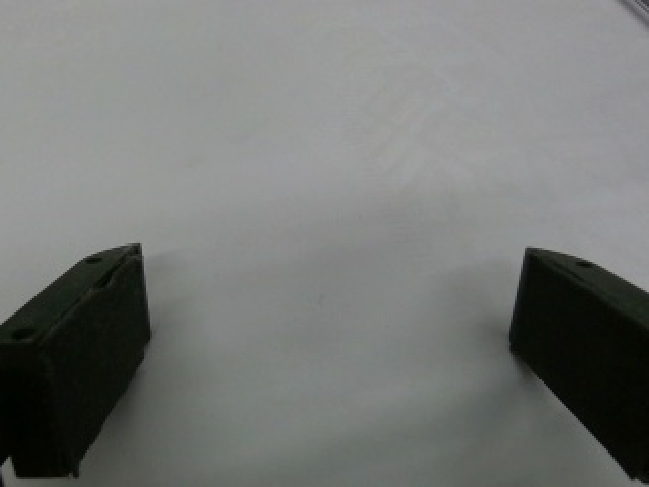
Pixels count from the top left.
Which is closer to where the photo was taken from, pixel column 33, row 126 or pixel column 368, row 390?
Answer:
pixel column 368, row 390
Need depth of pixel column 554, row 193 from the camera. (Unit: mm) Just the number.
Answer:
131
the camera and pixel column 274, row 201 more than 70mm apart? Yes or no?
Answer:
Yes
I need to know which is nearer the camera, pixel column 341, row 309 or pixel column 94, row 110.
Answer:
pixel column 341, row 309
